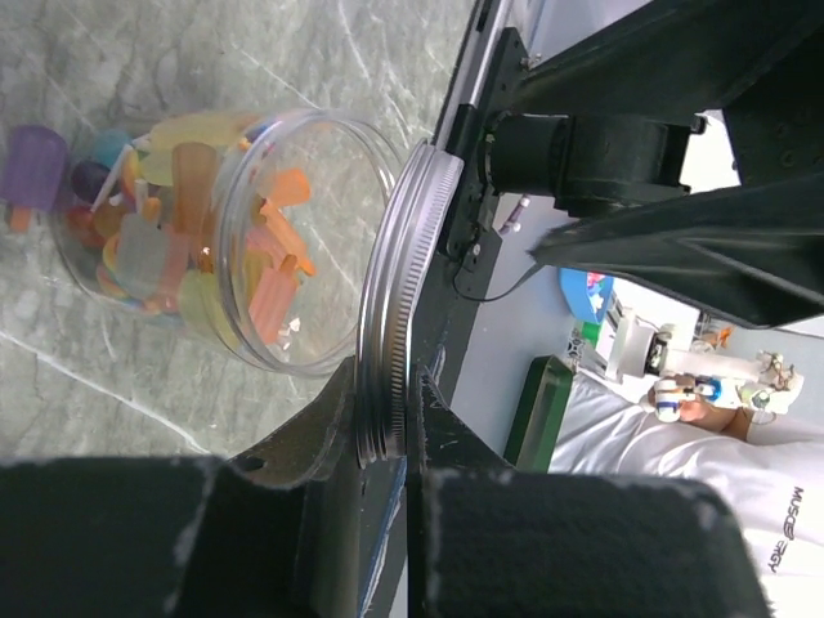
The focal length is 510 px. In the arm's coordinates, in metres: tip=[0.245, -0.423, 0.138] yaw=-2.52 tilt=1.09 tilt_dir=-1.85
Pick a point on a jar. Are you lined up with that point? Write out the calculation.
Jar: pixel (222, 225)
Where the gripper would land, going straight down: (263, 335)
Gap right in the image: about -0.017 m
Gap up in the image: about 0.041 m
Image right, in the arm's axes = (cos(yaw), sin(yaw)) = (cos(-2.52), sin(-2.52)) = (-0.813, -0.582)
Image up, in the arm's axes = (-sin(yaw), cos(yaw)) = (0.582, -0.813)
Move = gap right * image right + gap up * image up = -0.017 * (-0.813, -0.582) + 0.041 * (0.582, -0.813) = (0.038, -0.023) m
New position = tip + move = (0.245, -0.423) + (0.038, -0.023) = (0.283, -0.446) m
Distance to move = sqrt(0.038^2 + (-0.023)^2) = 0.044 m
Lined up (within 0.02 m)? 0.044 >= 0.02, so no
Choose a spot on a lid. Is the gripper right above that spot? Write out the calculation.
Lid: pixel (421, 196)
Where the gripper would land, going straight down: (263, 335)
Gap right in the image: about -0.016 m, ignoring height (the point only appears right of the landing spot because of the viewpoint)
Gap up in the image: about 0.052 m
Image right, in the arm's axes = (cos(yaw), sin(yaw)) = (cos(-2.52), sin(-2.52)) = (-0.813, -0.582)
Image up, in the arm's axes = (-sin(yaw), cos(yaw)) = (0.582, -0.813)
Move = gap right * image right + gap up * image up = -0.016 * (-0.813, -0.582) + 0.052 * (0.582, -0.813) = (0.043, -0.033) m
New position = tip + move = (0.245, -0.423) + (0.043, -0.033) = (0.288, -0.456) m
Distance to move = sqrt(0.043^2 + (-0.033)^2) = 0.054 m
Lined up (within 0.02 m)? 0.054 >= 0.02, so no
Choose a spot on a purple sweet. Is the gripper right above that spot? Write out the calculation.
Purple sweet: pixel (39, 151)
Where the gripper would land, going straight down: (263, 335)
Gap right in the image: about -0.035 m
Gap up in the image: about 0.062 m
Image right, in the arm's axes = (cos(yaw), sin(yaw)) = (cos(-2.52), sin(-2.52)) = (-0.813, -0.582)
Image up, in the arm's axes = (-sin(yaw), cos(yaw)) = (0.582, -0.813)
Move = gap right * image right + gap up * image up = -0.035 * (-0.813, -0.582) + 0.062 * (0.582, -0.813) = (0.065, -0.030) m
New position = tip + move = (0.245, -0.423) + (0.065, -0.030) = (0.310, -0.453) m
Distance to move = sqrt(0.065^2 + (-0.030)^2) = 0.072 m
Lined up (within 0.02 m)? 0.072 >= 0.02, so no
